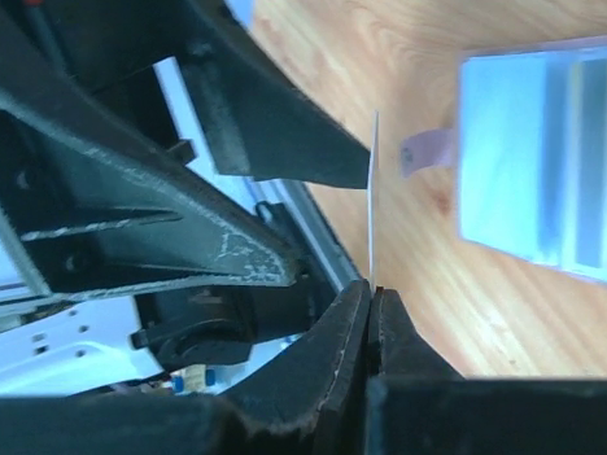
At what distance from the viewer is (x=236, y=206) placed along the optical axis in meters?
0.160

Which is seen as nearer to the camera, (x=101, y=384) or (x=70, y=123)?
(x=70, y=123)

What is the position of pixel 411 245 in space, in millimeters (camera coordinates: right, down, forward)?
(72, 12, 362)

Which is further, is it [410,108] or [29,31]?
[410,108]

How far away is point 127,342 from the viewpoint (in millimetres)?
424

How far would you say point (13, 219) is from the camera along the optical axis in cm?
17.3

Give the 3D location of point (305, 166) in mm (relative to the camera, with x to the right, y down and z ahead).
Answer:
(2, -23, 216)

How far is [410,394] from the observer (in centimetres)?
3.3

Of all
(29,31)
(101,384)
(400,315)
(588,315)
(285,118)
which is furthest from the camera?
(101,384)

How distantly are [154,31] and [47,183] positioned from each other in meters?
0.071

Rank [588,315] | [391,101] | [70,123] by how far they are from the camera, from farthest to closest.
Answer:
[391,101], [588,315], [70,123]

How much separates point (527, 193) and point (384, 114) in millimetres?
147

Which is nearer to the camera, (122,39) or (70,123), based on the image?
(70,123)

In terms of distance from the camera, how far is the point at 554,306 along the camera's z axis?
0.254 m

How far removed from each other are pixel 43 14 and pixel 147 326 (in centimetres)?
28.7

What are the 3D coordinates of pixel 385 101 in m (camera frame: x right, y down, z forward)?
(0.056, -0.084, 0.369)

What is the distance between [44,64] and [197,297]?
0.977 ft

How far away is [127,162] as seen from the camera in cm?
15.7

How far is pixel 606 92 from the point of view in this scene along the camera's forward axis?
20.3 centimetres

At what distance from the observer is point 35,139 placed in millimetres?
173

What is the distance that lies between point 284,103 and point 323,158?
0.080 ft

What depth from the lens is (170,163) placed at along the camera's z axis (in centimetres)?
16.0

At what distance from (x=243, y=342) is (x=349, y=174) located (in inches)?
10.59
